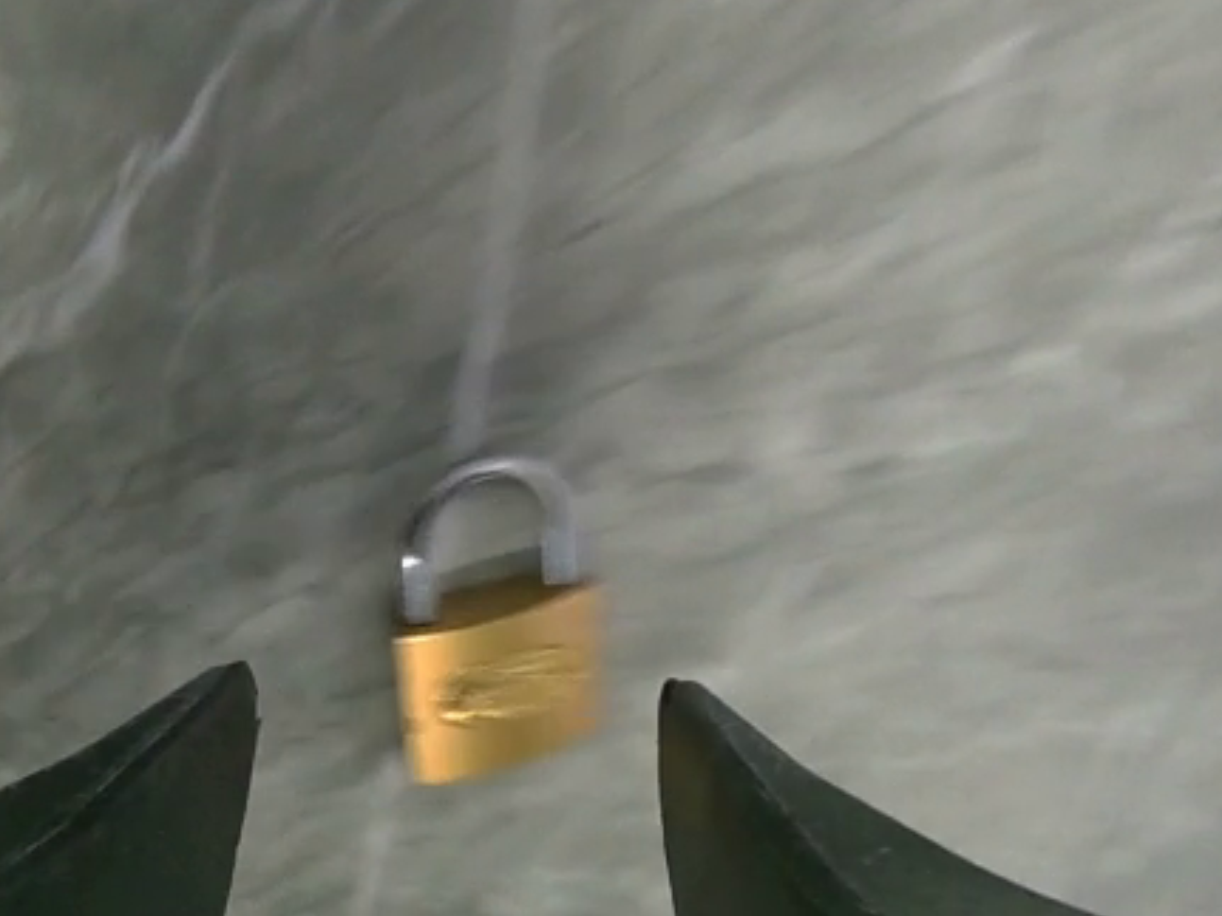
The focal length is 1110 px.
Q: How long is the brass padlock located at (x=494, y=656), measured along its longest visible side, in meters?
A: 0.056 meters
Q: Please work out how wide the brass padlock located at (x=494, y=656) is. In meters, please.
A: 0.036 meters
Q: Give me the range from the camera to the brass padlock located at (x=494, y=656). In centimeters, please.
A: 19.1 centimeters
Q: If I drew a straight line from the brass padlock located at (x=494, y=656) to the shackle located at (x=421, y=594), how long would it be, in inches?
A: 0.7 inches
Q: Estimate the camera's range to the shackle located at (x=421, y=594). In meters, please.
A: 0.192 meters
